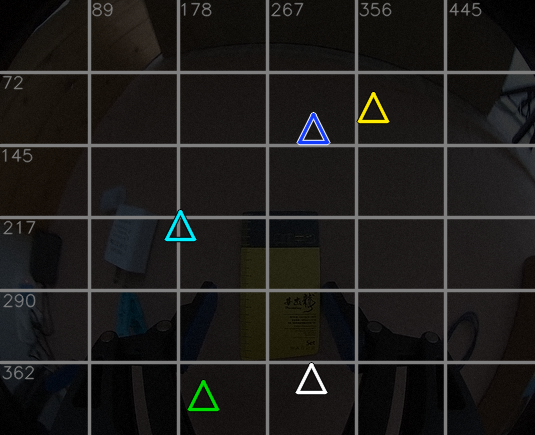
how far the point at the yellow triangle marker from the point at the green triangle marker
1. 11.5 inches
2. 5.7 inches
1. 11.5 inches
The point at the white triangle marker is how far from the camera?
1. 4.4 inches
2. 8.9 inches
1. 4.4 inches
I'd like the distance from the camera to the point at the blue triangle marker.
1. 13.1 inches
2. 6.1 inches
2. 6.1 inches
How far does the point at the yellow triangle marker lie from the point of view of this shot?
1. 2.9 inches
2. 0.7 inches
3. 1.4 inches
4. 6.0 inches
4. 6.0 inches
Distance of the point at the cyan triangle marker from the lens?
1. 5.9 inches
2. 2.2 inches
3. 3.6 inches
1. 5.9 inches
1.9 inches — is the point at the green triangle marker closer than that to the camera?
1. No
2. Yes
1. No
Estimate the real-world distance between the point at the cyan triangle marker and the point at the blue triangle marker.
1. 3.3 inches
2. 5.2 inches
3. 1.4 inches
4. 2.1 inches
2. 5.2 inches
